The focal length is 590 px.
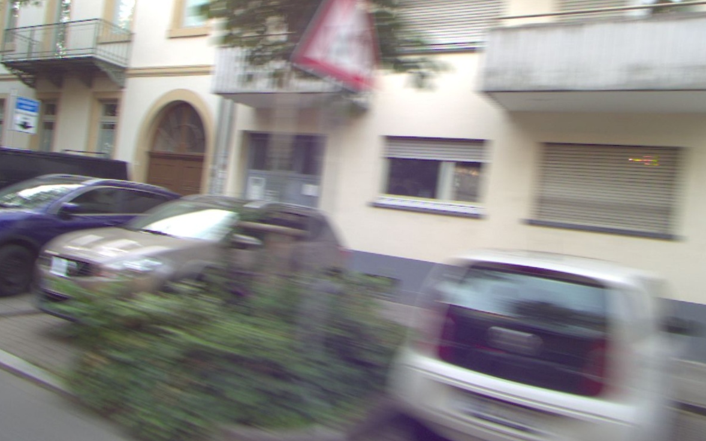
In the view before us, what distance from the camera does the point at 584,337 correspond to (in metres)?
3.41

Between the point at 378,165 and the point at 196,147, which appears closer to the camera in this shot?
the point at 378,165

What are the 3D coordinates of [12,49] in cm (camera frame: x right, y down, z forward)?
(-1040, -502, 1855)

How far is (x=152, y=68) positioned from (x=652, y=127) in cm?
1144

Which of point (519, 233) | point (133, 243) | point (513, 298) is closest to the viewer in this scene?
point (513, 298)

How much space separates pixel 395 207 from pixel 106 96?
30.3 ft

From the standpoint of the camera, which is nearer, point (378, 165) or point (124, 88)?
point (378, 165)

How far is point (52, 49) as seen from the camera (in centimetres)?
1820

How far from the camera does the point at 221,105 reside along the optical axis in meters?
13.5

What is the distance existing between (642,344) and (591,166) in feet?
20.4

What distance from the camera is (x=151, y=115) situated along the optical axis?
14.9 meters

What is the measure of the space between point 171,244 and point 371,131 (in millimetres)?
5877

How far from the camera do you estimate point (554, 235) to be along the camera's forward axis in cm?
931

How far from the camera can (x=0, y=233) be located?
7569 mm

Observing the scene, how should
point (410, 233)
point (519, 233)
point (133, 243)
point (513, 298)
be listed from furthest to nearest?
point (410, 233) → point (519, 233) → point (133, 243) → point (513, 298)

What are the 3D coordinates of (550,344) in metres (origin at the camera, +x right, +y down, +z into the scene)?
(1.14, 0.69, 3.37)

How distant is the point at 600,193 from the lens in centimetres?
906

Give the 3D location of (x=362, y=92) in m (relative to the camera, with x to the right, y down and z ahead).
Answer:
(0.08, -0.92, 4.45)

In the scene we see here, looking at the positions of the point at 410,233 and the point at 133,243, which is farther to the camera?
the point at 410,233

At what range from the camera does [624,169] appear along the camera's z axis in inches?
350

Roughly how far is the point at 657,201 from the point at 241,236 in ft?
20.6

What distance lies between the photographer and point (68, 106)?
16.7 metres

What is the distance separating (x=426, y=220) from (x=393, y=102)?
2.27 metres
